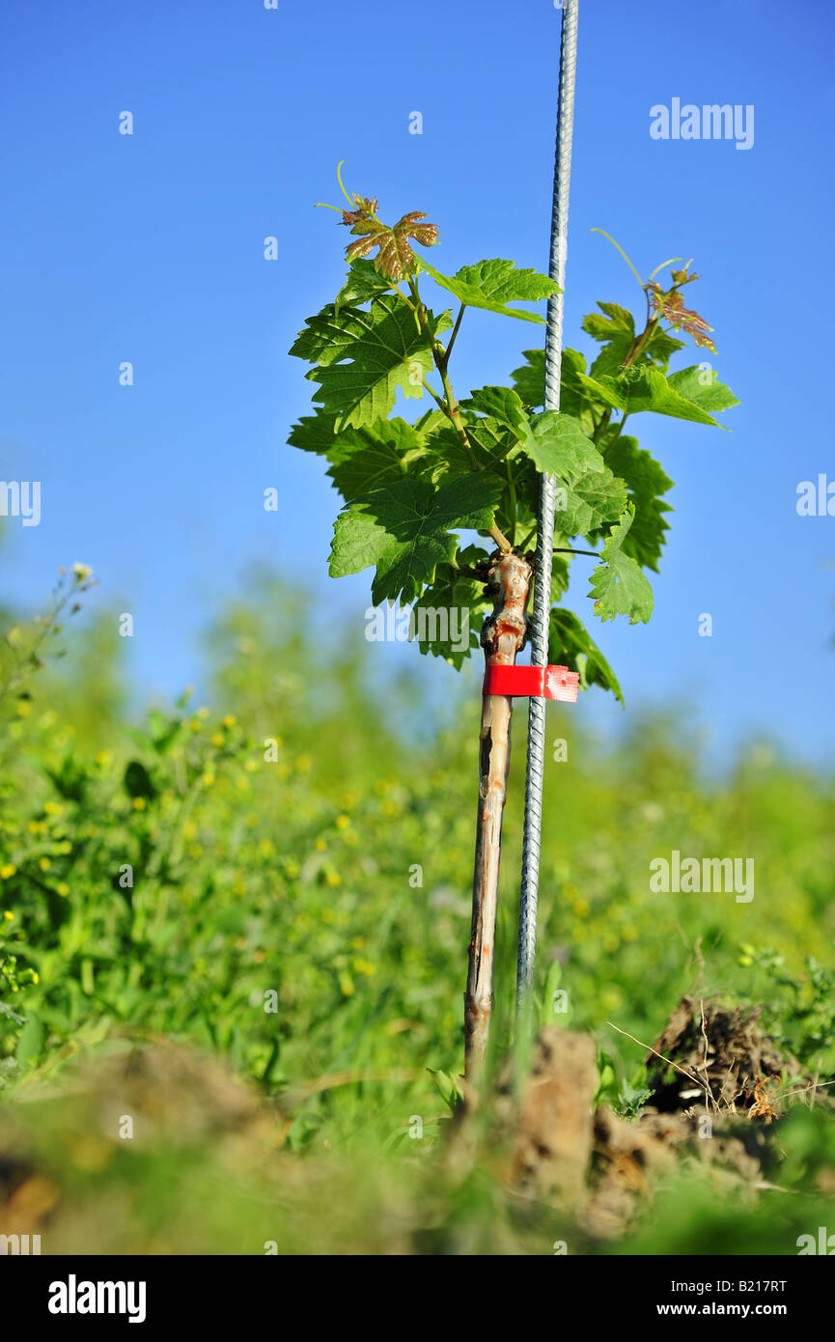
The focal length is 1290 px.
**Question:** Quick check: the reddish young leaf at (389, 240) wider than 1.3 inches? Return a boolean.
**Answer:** true

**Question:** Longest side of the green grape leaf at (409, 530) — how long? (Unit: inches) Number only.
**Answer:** 4.2

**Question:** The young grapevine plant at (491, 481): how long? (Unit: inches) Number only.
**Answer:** 19.8

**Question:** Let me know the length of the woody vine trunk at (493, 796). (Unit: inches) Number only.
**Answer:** 12.1

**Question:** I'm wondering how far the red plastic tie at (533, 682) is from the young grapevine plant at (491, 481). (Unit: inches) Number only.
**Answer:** 4.7

